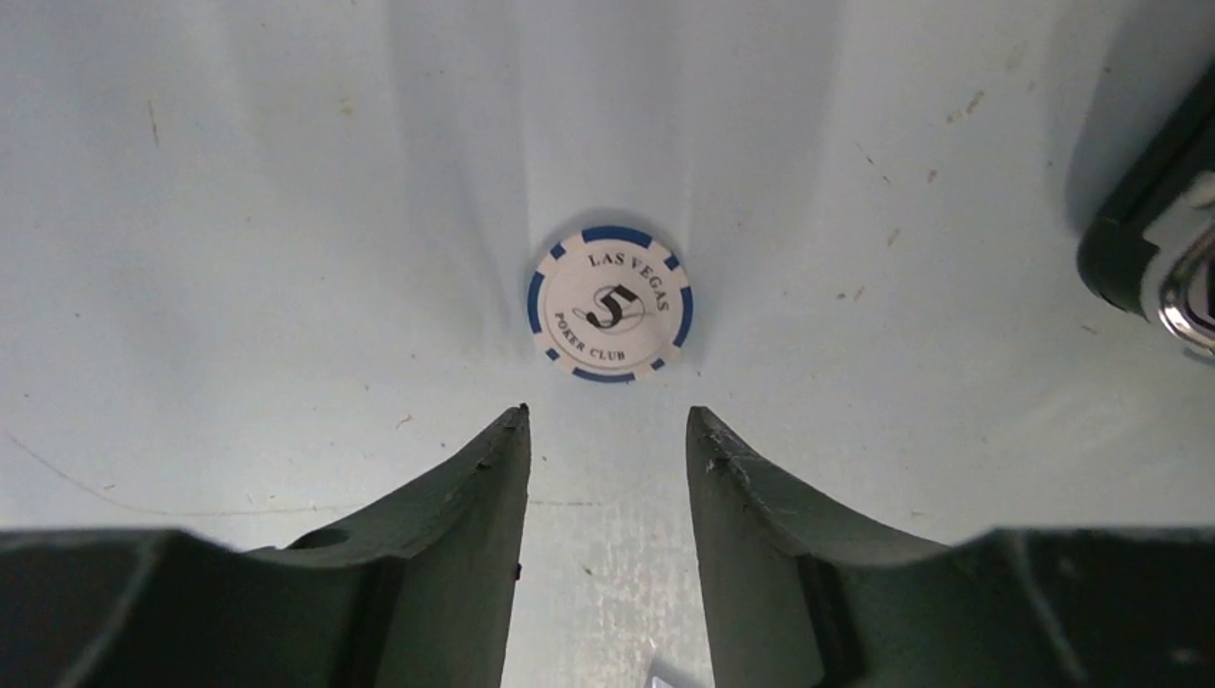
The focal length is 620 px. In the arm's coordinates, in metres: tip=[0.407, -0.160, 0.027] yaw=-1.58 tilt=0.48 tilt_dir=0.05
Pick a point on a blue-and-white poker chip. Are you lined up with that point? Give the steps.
Blue-and-white poker chip: at (609, 293)
Going straight down, the gripper lands at: (607, 397)
Error right in the image: about 0.001 m
Error up in the image: about 0.028 m
Image right, in the arm's axes = (cos(yaw), sin(yaw)) = (cos(-1.58), sin(-1.58)) = (-0.009, -1.000)
Image up, in the arm's axes = (-sin(yaw), cos(yaw)) = (1.000, -0.009)
Move = error right * image right + error up * image up = 0.001 * (-0.009, -1.000) + 0.028 * (1.000, -0.009) = (0.028, -0.001) m
Target = tip + move = (0.407, -0.160) + (0.028, -0.001) = (0.435, -0.161) m
Length of the move = sqrt(0.028^2 + (-0.001)^2) = 0.028 m
Lined up (within 0.02 m)? 0.028 >= 0.02, so no
